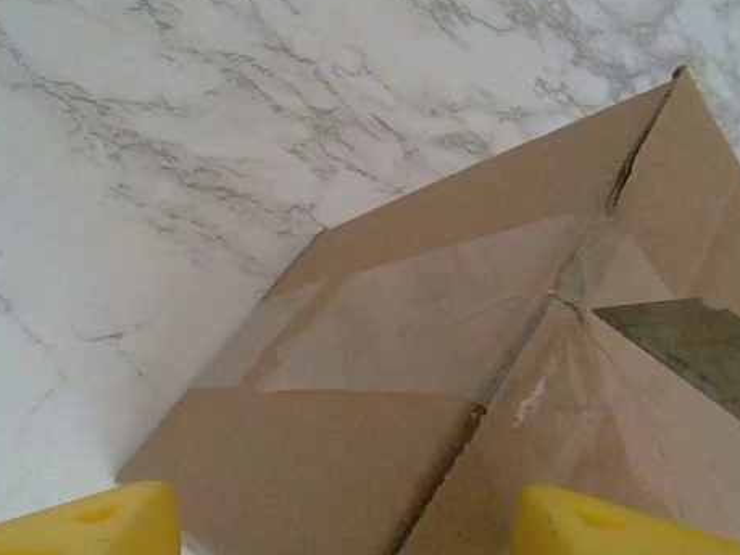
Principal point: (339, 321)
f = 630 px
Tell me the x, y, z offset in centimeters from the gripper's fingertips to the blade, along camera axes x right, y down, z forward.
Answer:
(5.3, -2.6, -0.3)
